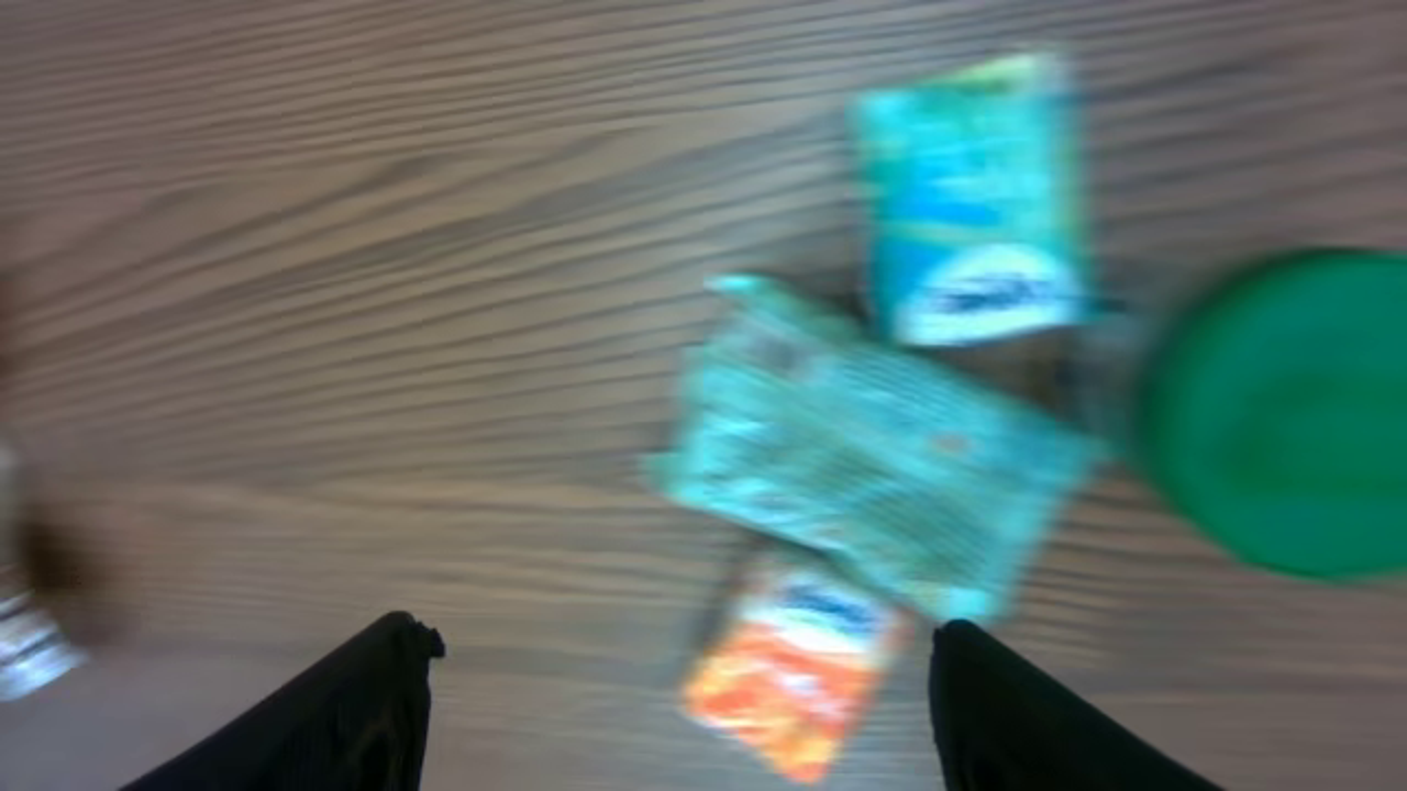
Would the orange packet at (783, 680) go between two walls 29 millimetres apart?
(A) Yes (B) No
B

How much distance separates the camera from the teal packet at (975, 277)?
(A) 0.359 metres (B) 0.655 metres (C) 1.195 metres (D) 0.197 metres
D

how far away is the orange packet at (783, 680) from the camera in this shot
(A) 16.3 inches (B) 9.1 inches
B

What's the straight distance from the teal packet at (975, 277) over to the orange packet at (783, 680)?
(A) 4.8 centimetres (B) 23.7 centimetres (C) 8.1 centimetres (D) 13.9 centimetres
D

